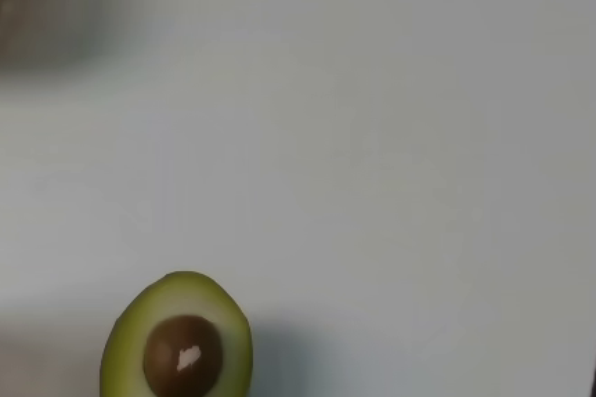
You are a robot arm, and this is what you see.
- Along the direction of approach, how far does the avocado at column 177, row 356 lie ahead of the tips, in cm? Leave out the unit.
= 18.6
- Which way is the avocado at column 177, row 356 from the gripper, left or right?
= left
